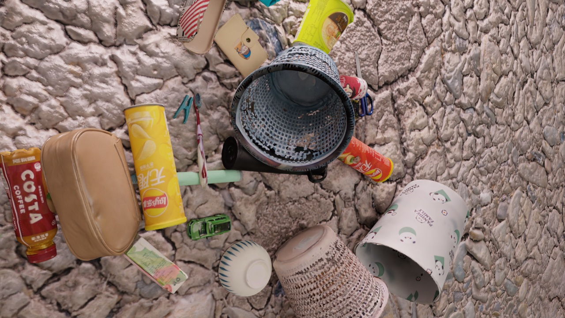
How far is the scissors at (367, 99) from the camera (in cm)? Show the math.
Edges: (356, 51), (359, 117)
Physical span parallel to the image plane ≈ 17.3 cm
Span in pixels = √((359 - 356)² + (117 - 51)²) = 66 px
Focal length ≈ 410 px
Depth = focal length · physical span / span in pixels = 410 · 17.3 / 66 = 107.5 cm
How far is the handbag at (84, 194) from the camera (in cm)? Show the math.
Edges: (76, 129), (110, 256)
Physical span parallel to the image plane ≈ 21.1 cm
Span in pixels = √((110 - 76)² + (256 - 129)²) = 131 px
Depth = focal length · physical span / span in pixels = 410 · 21.1 / 131 = 66.0 cm
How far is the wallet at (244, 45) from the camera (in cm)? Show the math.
Edges: (224, 23), (260, 67)
Physical span parallel to the image plane ≈ 11.6 cm
Span in pixels = √((260 - 224)² + (67 - 23)²) = 57 px
Depth = focal length · physical span / span in pixels = 410 · 11.6 / 57 = 83.4 cm
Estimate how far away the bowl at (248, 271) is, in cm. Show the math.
Edges: (245, 240), (245, 296)
Physical span parallel to the image plane ≈ 11.8 cm
Span in pixels = 296 - 240 = 56 px
Depth = focal length · physical span / span in pixels = 410 · 11.8 / 56 = 86.4 cm
